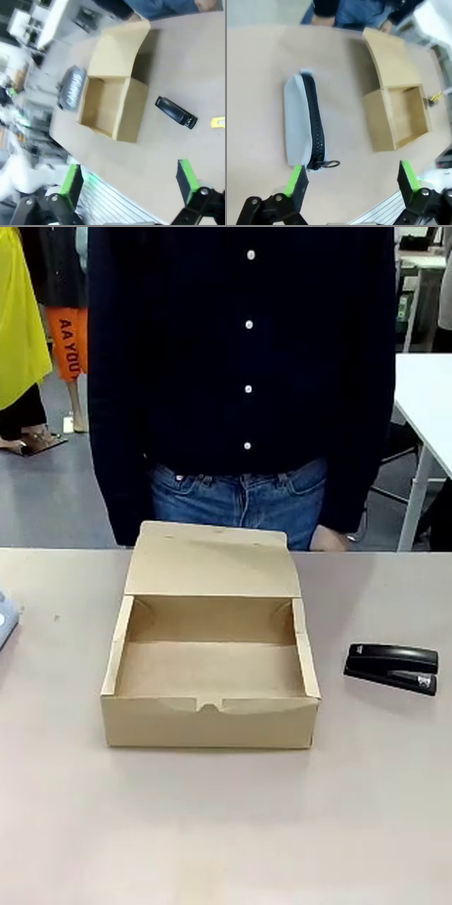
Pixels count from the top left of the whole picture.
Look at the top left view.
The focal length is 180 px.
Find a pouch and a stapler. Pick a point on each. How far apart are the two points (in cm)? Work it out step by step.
Pouch: pixel (72, 88), depth ≈ 85.5 cm
Stapler: pixel (175, 112), depth ≈ 40.9 cm
Offset across the image ≈ 38.7 cm
Depth offset = 85.5 - 40.9 = 44.6 cm
Total distance = √(offset across the image² + depth offset²) = √(38.7² + 44.6²) = 59.0 cm
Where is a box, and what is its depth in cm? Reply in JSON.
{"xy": [111, 103], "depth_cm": 67.2}
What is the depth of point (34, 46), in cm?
403.1
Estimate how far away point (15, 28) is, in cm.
363.7
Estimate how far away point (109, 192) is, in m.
0.81
